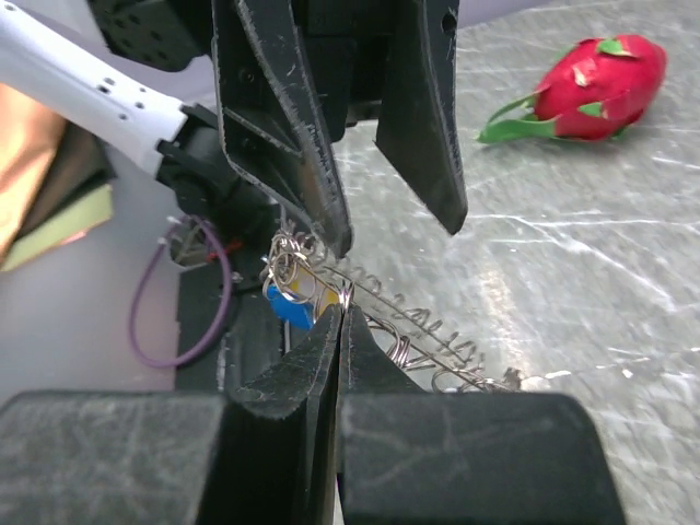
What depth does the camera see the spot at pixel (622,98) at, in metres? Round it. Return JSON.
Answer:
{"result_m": 0.40}
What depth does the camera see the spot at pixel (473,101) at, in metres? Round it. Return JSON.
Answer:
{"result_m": 0.54}
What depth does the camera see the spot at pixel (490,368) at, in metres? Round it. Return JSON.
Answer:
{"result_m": 0.37}
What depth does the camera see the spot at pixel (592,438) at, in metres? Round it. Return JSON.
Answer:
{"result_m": 0.03}
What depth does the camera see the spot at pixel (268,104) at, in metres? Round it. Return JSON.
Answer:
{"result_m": 0.17}
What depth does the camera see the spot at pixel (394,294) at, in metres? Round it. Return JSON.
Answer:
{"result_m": 0.43}
